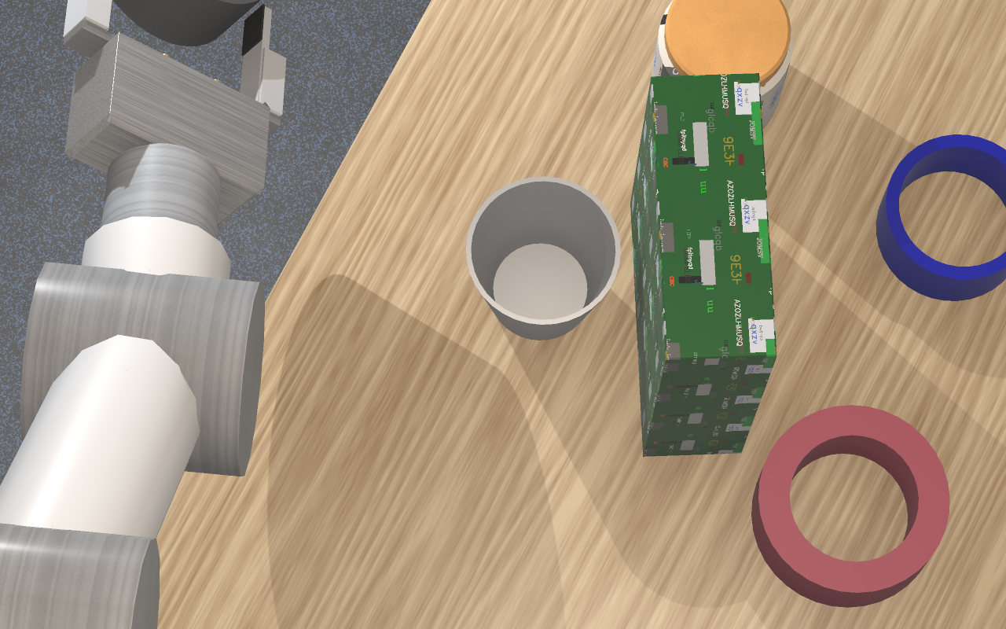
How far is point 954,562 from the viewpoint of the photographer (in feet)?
6.231

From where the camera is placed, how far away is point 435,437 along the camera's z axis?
191.6cm

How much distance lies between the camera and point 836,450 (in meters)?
1.907

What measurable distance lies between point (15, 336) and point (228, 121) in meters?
1.112

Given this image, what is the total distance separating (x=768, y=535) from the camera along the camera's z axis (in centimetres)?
185.3

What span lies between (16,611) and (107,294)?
260mm

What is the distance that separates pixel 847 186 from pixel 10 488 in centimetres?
67.4

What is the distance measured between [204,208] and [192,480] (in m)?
0.280

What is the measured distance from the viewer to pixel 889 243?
6.301 ft

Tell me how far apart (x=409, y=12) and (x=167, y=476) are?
1.397m

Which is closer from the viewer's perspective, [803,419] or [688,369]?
[688,369]

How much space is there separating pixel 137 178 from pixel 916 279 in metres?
0.513

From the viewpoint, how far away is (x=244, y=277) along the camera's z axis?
110.85 inches

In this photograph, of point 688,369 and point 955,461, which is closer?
point 688,369

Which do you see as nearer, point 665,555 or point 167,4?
point 167,4

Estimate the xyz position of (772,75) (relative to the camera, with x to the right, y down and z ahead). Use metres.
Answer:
(0.160, -0.142, 1.877)

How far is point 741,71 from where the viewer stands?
1.868 metres

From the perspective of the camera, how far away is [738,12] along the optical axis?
1879 mm

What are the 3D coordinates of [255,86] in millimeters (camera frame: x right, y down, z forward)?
(-140, -129, 1783)

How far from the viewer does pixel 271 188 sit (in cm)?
283.8

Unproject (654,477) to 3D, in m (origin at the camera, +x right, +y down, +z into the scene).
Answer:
(0.091, 0.099, 1.911)
